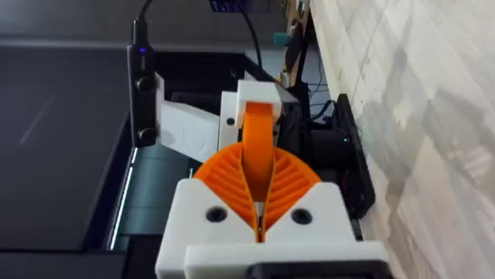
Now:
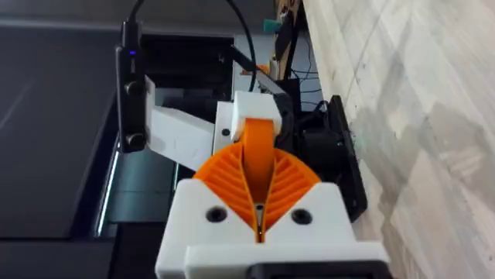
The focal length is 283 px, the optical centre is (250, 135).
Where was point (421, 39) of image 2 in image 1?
[421, 26]
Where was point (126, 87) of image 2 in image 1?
[137, 83]
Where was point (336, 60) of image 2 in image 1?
[342, 60]
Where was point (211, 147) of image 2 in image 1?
[217, 138]
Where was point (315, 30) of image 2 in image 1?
[322, 33]
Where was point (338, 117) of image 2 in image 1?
[345, 114]
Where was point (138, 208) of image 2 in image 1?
[150, 221]
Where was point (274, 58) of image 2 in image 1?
[285, 70]
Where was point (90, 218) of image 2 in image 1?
[103, 230]
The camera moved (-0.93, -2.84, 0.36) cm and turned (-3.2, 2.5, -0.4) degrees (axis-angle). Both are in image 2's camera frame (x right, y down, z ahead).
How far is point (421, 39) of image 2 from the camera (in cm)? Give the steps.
Match in image 1: (421, 26)
Lens distortion: small
Without the rotation = (421, 26) rotated by (3.2, -2.5, 0.4) degrees = (409, 12)
Shift in y = 12 - 39 = -27 px
Pixels from centre = 12 - 135 = -123 px
Depth = (focal length * move down - pixels from centre * move ahead) / shift = (283 * (-2.84) - (-123) * 0.36) / (-27) = (-803.72 - (-44.28)) / (-27) = -759.44 / (-27) = 28.1 cm
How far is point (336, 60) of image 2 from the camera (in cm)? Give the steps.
Match in image 1: (342, 60)
Lens distortion: small
Without the rotation = (342, 60) rotated by (3.2, -2.5, 0.4) degrees = (330, 45)
Shift in y = 45 - 60 = -15 px
Pixels from centre = 45 - 135 = -90 px
Depth = (focal length * move down - pixels from centre * move ahead) / shift = (283 * (-2.84) - (-90) * 0.36) / (-15) = (-803.72 - (-32.4)) / (-15) = -771.32 / (-15) = 51.4 cm
